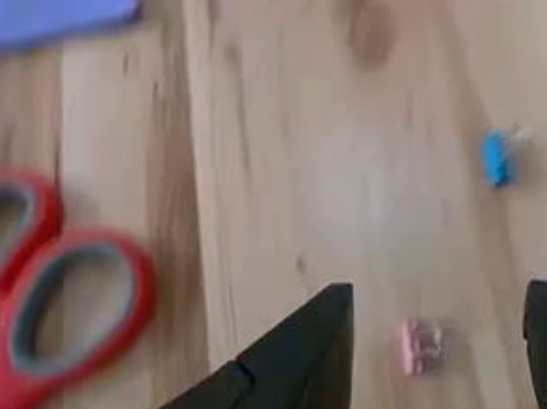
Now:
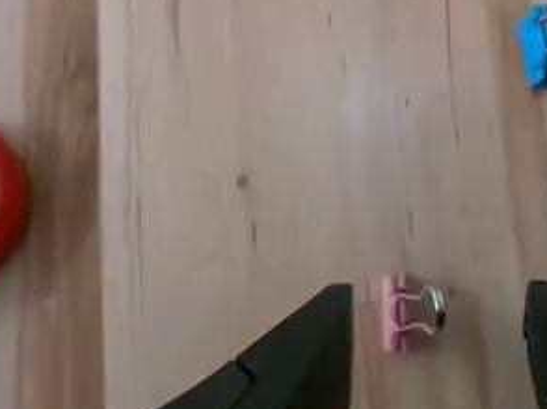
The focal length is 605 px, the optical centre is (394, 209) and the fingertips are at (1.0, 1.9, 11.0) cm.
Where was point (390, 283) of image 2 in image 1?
[407, 325]
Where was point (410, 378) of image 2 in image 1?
[425, 393]
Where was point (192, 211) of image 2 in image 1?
[267, 288]
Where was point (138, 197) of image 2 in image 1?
[229, 282]
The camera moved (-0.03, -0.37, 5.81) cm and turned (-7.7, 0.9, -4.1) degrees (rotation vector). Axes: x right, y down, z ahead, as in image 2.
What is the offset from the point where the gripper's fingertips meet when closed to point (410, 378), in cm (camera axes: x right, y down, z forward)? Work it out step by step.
Match in image 1: (425, 393)
Lens distortion: small
Without the rotation = (425, 393) rotated by (7.7, -0.9, 4.1) degrees = (405, 308)
Shift in y = 308 - 378 = -70 px
Pixels from centre = 308 - 209 = 99 px
Depth = (focal length * move down - pixels from centre * move ahead) / shift = (605 * (-0.37) - 99 * 5.81) / (-70) = (-223.85 - 575.19) / (-70) = -799.04 / (-70) = 11.4 cm
Right of the camera = (x - centre x) * depth / focal length = (410 - 394) * 11.4 / 605 = 0.3 cm
Down from the camera = (y - centre y) * depth / focal length = (378 - 209) * 11.4 / 605 = 3.2 cm
Offset = (right, down, depth) - fingertips = (0.3, 3.2, 11.4) - (1.0, 1.9, 11.0) = (-0.7, 1.3, 0.4) cm
Would the fingertips close on that exact spot? maybe
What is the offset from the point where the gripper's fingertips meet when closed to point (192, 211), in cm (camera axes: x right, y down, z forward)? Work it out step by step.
Match in image 1: (267, 288)
Lens distortion: small
Without the rotation = (267, 288) rotated by (7.7, -0.9, 4.1) degrees = (256, 197)
Shift in x = 256 - 192 = 64 px
Pixels from centre = 256 - 394 = -138 px
Depth = (focal length * move right - pixels from centre * move ahead) / shift = (605 * (-0.03) - (-138) * 5.81) / 64 = (-18.15 - (-801.78)) / 64 = 783.63 / 64 = 12.2 cm
Right of the camera = (x - centre x) * depth / focal length = (192 - 394) * 12.2 / 605 = -4.1 cm
Down from the camera = (y - centre y) * depth / focal length = (211 - 209) * 12.2 / 605 = 0.0 cm
Offset = (right, down, depth) - fingertips = (-4.1, 0.0, 12.2) - (1.0, 1.9, 11.0) = (-5.1, -1.9, 1.2) cm
Would the fingertips close on that exact spot? no
